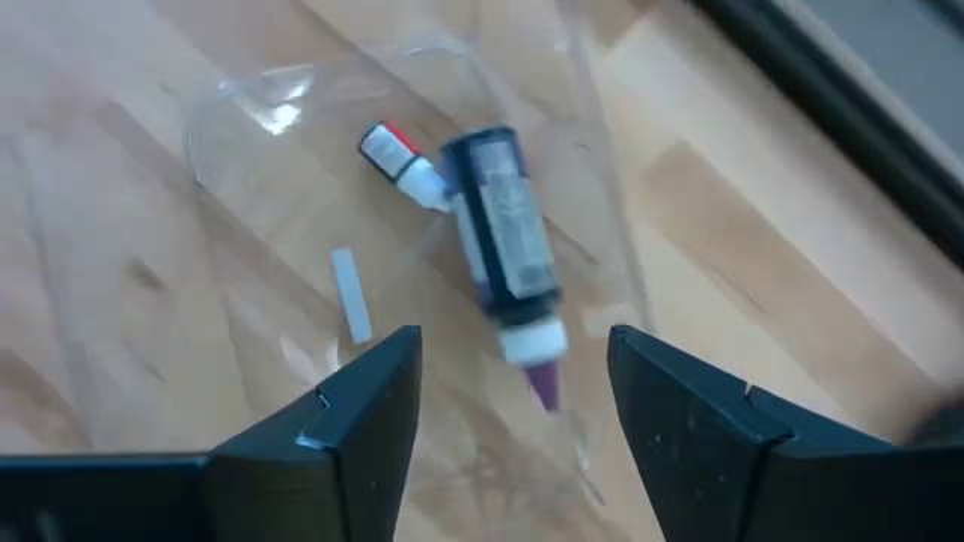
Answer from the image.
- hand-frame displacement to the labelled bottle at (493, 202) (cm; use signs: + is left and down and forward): 1, -1, 9
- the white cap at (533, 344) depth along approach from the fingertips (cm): 8
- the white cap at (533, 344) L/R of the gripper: right
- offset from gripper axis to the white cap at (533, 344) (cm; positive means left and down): -1, 4
